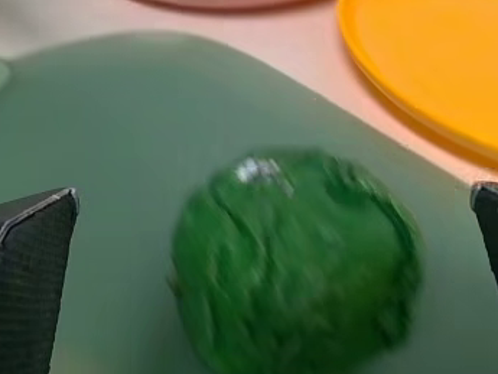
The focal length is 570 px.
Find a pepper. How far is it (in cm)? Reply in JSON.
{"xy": [296, 262], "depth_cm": 11.5}
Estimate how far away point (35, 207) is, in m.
0.083
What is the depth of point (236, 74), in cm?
24.4
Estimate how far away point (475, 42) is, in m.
0.259
